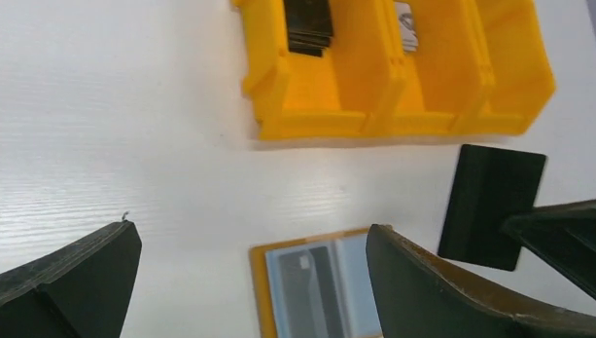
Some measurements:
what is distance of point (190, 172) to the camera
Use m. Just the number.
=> 0.349
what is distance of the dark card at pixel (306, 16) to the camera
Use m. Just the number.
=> 0.429
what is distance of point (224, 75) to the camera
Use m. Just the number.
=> 0.385
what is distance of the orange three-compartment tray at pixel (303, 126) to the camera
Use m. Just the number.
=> 0.375
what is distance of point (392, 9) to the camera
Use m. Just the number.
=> 0.398
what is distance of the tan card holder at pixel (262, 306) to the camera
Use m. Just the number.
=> 0.351
